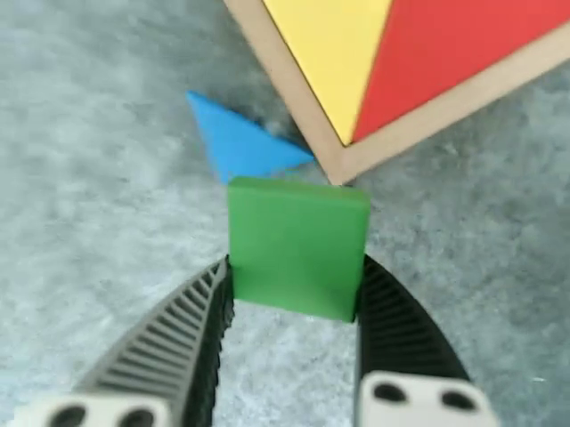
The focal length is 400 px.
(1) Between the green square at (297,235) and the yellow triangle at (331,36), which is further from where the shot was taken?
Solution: the yellow triangle
